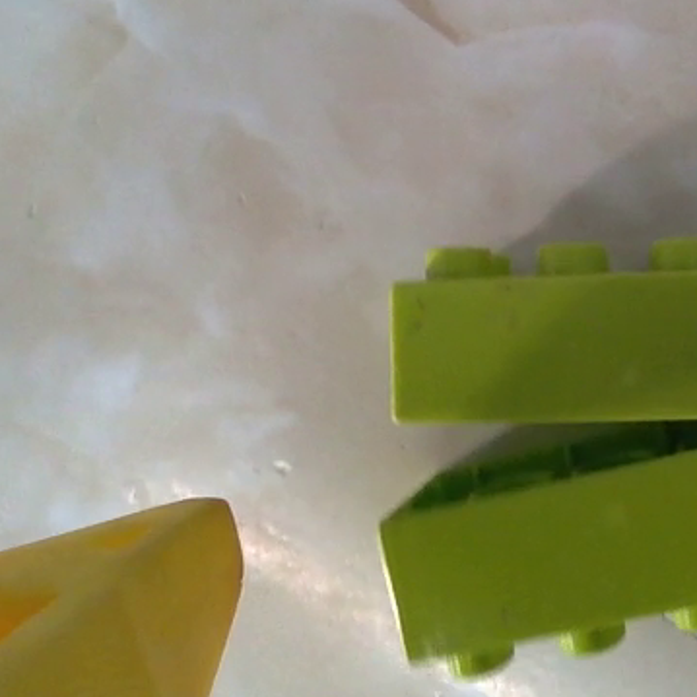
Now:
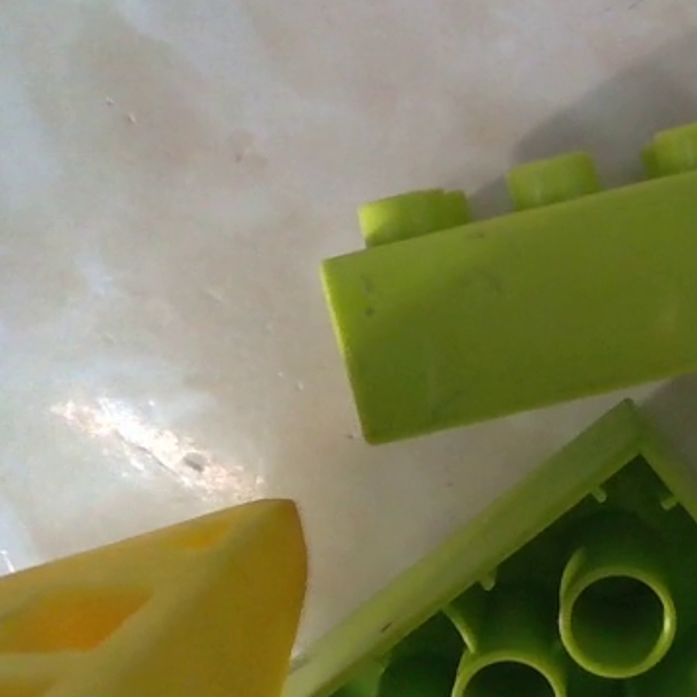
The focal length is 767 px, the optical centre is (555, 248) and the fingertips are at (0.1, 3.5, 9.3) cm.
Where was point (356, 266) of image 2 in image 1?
[415, 292]
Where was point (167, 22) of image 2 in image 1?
[272, 127]
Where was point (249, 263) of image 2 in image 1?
[325, 307]
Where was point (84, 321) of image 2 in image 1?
[201, 355]
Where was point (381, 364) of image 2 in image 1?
[419, 366]
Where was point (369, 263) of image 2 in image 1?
[418, 288]
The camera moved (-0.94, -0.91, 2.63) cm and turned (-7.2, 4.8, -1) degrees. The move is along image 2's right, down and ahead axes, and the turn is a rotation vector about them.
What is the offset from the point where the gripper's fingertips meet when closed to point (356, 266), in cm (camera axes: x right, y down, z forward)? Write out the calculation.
In image 1: (415, 292)
Lens distortion: small
Without the rotation = (415, 292) rotated by (7.2, -4.8, 1) degrees = (347, 192)
Shift in y = 192 - 266 = -74 px
Pixels from centre = 192 - 248 = -56 px
Depth = (focal length * move down - pixels from centre * move ahead) / shift = (767 * (-0.91) - (-56) * 2.63) / (-74) = (-697.97 - (-147.28)) / (-74) = -550.69 / (-74) = 7.4 cm
Right of the camera = (x - centre x) * depth / focal length = (356 - 555) * 7.4 / 767 = -1.9 cm
Down from the camera = (y - centre y) * depth / focal length = (266 - 248) * 7.4 / 767 = 0.2 cm
Offset = (right, down, depth) - fingertips = (-1.9, 0.2, 7.4) - (0.1, 3.5, 9.3) = (-2.0, -3.3, -1.9) cm
Would closing now pinch that exact spot? no
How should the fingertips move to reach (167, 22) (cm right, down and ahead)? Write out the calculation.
In image 1: (272, 127)
Lens distortion: small
Without the rotation = (272, 127) rotated by (7.2, -4.8, 1) degrees = (190, 13)
Shift in x = 190 - 167 = 23 px
Pixels from centre = 190 - 555 = -365 px
Depth = (focal length * move right - pixels from centre * move ahead) / shift = (767 * (-0.94) - (-365) * 2.63) / 23 = (-720.98 - (-959.95)) / 23 = 238.97 / 23 = 10.4 cm
Right of the camera = (x - centre x) * depth / focal length = (167 - 555) * 10.4 / 767 = -5.3 cm
Down from the camera = (y - centre y) * depth / focal length = (22 - 248) * 10.4 / 767 = -3.1 cm
Offset = (right, down, depth) - fingertips = (-5.3, -3.1, 10.4) - (0.1, 3.5, 9.3) = (-5.4, -6.6, 1.1) cm
Would closing now pinch that exact spot? no
